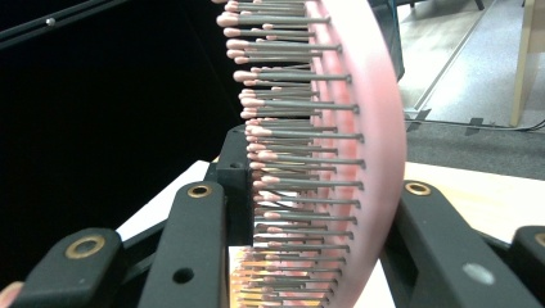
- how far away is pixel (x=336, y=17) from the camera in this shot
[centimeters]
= 6.4
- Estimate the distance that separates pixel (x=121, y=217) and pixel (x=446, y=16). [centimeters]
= 321.8
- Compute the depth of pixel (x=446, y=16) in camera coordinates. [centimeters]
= 269.7
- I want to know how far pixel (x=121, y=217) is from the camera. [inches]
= 42.3
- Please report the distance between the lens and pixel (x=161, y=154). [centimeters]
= 112.2
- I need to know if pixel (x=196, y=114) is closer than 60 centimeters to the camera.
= no
